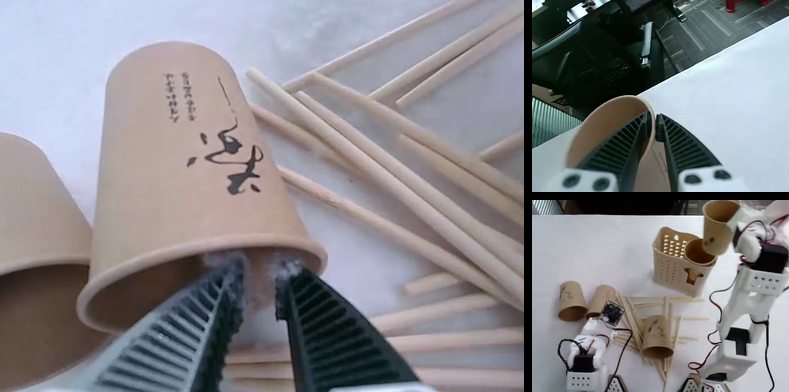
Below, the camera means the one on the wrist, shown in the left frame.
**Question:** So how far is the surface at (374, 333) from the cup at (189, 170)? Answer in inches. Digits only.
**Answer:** 2.6

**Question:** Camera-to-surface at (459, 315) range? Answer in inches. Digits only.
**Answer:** 5.1

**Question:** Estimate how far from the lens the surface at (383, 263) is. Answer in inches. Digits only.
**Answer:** 5.5

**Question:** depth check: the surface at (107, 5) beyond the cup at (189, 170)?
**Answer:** Yes.

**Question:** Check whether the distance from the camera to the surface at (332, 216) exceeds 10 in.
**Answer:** No.

